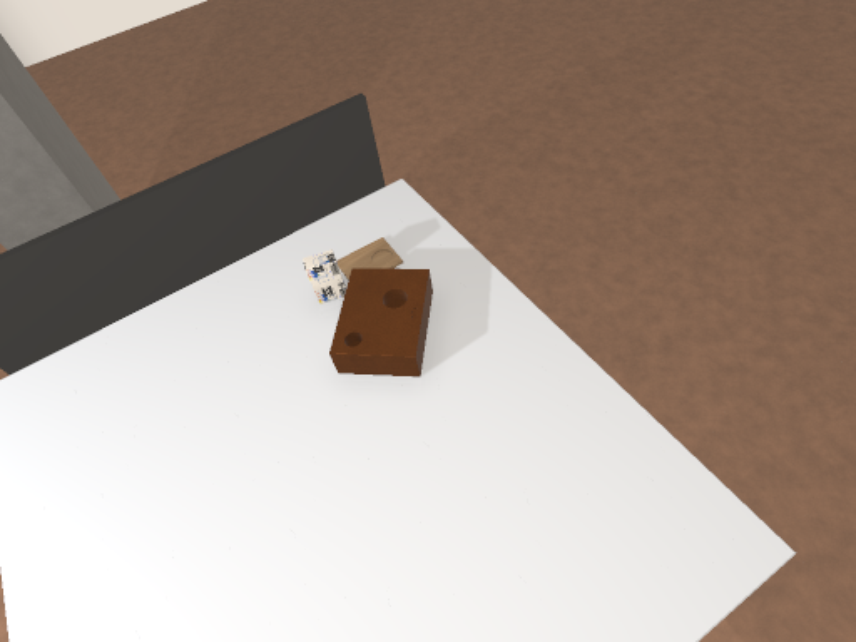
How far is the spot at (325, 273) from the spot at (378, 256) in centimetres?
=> approximately 15.8 cm
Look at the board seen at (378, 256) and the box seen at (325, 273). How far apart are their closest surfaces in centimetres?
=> approximately 1.1 cm
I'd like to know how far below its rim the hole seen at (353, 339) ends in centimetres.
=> approximately 2.8 cm
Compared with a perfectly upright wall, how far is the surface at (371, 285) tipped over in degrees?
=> approximately 90°
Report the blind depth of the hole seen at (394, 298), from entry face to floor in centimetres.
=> approximately 2.9 cm
